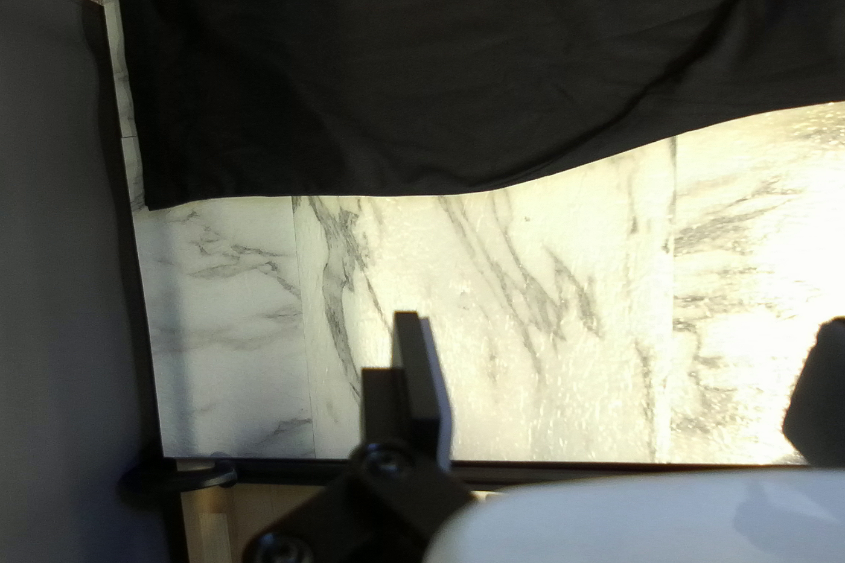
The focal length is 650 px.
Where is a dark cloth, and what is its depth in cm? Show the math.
Location: (337, 96)
Endpoints: (134, 104), (811, 104)
Span in pixels = 811 - 134 = 677 px
True span ≈ 53.4 cm
Depth = focal length · true span / span in pixels = 650 · 53.4 / 677 = 51.3 cm
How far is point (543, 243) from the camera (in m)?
0.53
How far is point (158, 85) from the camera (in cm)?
57.3
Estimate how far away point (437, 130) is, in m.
0.53
